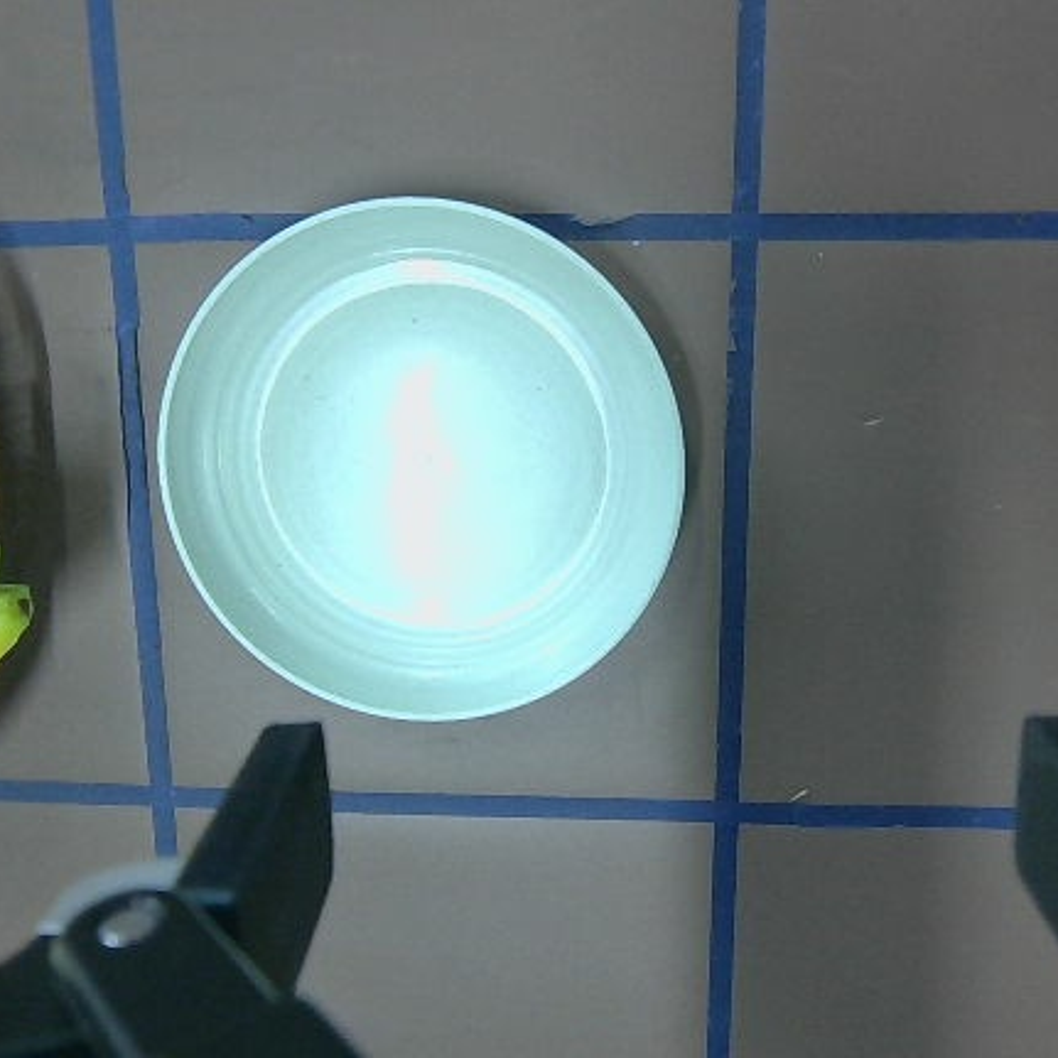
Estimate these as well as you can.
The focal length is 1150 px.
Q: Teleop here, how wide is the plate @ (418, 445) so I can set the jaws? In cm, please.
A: 19.5
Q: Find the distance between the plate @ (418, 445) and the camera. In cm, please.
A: 44.0
